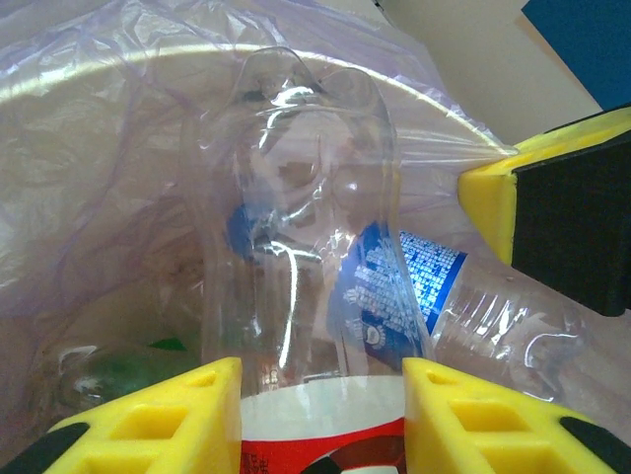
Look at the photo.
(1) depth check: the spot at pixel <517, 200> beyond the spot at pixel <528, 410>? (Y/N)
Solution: Y
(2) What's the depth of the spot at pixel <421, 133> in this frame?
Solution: I'd estimate 14.7 centimeters.
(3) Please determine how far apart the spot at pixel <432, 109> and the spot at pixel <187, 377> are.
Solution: Around 12.0 centimeters.
